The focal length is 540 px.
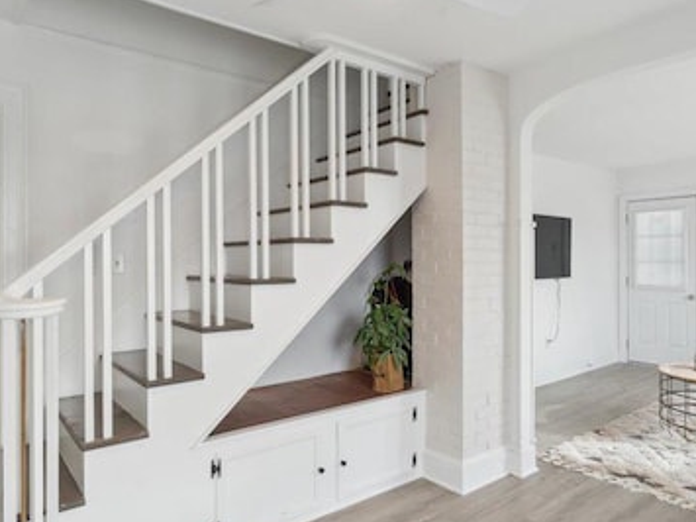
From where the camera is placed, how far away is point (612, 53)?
267 centimetres

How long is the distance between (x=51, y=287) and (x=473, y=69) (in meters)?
2.64

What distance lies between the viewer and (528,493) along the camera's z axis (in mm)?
3075

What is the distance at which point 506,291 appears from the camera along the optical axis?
3.34m

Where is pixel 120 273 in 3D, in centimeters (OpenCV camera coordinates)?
(-126, 6, 323)

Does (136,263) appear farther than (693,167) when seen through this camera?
No

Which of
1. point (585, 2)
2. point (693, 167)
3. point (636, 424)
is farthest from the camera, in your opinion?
point (693, 167)

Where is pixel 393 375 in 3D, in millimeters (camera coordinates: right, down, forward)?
(288, 686, 3287)

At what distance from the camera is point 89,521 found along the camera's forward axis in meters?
2.26

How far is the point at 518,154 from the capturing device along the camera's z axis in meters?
3.28

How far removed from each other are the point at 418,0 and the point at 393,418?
88.8 inches

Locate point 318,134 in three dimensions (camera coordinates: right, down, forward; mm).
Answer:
(-189, -900, 3848)

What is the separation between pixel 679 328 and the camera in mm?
6019

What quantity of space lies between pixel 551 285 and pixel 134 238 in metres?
4.23

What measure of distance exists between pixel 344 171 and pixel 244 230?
904 millimetres

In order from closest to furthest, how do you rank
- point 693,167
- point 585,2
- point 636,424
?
1. point 585,2
2. point 636,424
3. point 693,167

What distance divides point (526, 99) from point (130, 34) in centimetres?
234

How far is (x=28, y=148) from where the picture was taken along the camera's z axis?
2.95 m

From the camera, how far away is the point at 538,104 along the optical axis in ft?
10.3

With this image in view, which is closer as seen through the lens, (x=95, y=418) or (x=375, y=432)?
(x=95, y=418)

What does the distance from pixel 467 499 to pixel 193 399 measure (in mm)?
1631

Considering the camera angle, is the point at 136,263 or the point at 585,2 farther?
the point at 136,263

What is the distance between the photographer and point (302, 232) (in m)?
3.00
